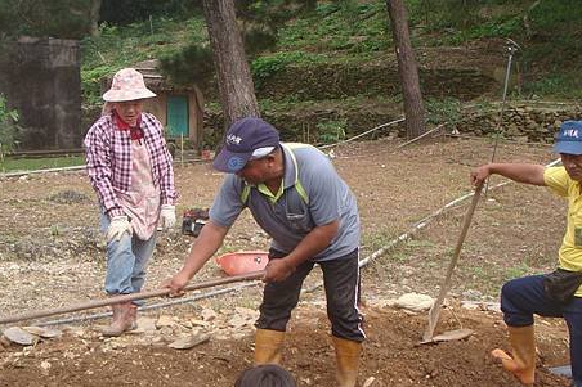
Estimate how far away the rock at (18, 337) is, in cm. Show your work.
Edge pixels: (2, 331), (38, 341)
True span ≈ 21.2 cm
Span in pixels = √((38 - 2)² + (341 - 331)²) = 37 px
Focal length ≈ 800 px
Depth = focal length × true span / span in pixels = 800 × 21.2 / 37 = 458.4 cm
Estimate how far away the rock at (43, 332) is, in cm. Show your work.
Edge pixels: (22, 327), (62, 335)
True span ≈ 23.7 cm
Span in pixels = √((62 - 22)² + (335 - 327)²) = 41 px
Depth = focal length × true span / span in pixels = 800 × 23.7 / 41 = 462.4 cm
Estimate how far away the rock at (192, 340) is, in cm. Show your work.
Edge pixels: (168, 347), (211, 335)
True span ≈ 24.8 cm
Span in pixels = √((211 - 168)² + (347 - 335)²) = 45 px
Depth = focal length × true span / span in pixels = 800 × 24.8 / 45 = 440.9 cm
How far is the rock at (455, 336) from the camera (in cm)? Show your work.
Edge pixels: (432, 338), (473, 332)
True span ≈ 23.6 cm
Span in pixels = √((473 - 432)² + (338 - 332)²) = 41 px
Depth = focal length × true span / span in pixels = 800 × 23.6 / 41 = 460.5 cm
